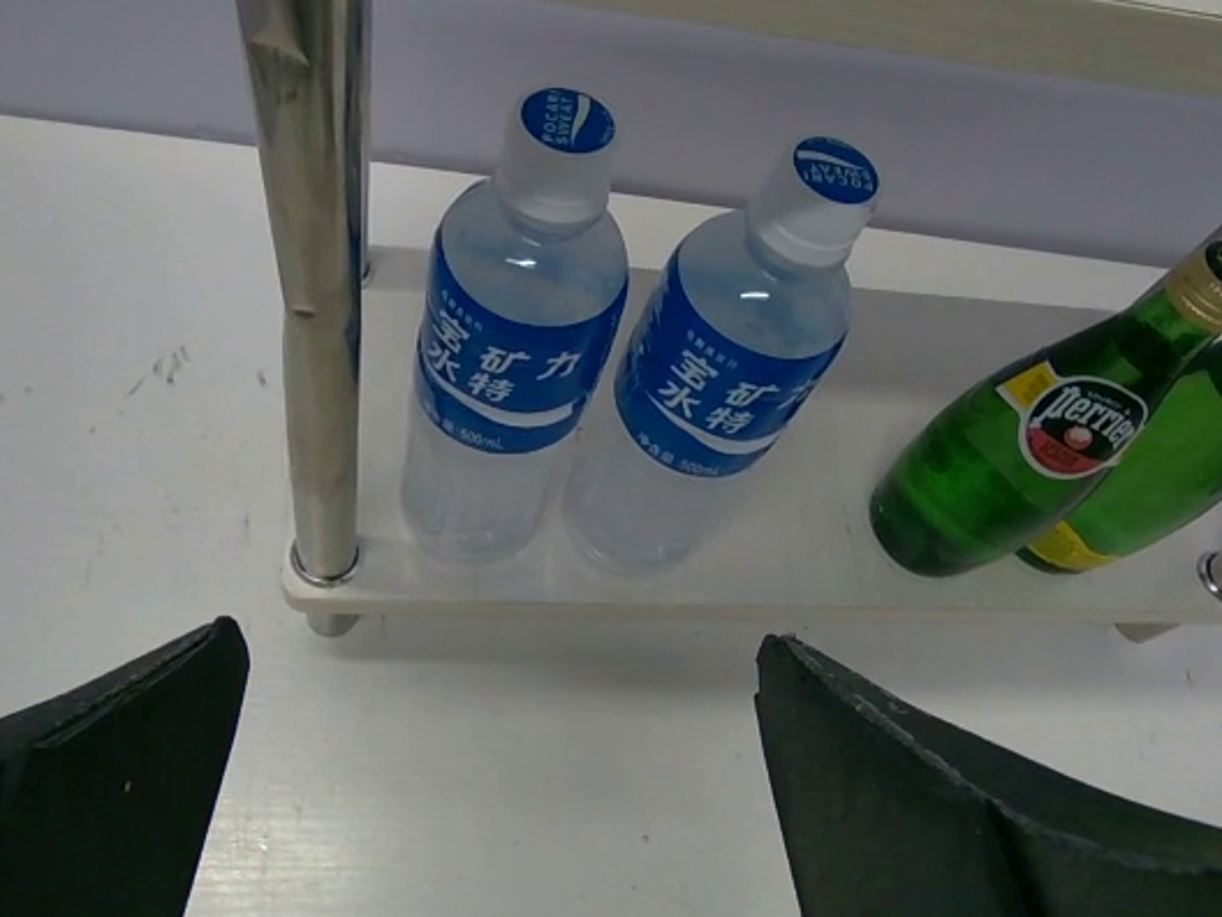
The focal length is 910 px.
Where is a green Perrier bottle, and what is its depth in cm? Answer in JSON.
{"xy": [1024, 445], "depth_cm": 35.2}
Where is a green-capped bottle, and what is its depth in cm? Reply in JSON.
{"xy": [1213, 431], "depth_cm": 35.6}
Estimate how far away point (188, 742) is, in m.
0.127
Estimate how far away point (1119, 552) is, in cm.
42.1
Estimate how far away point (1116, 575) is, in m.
0.458
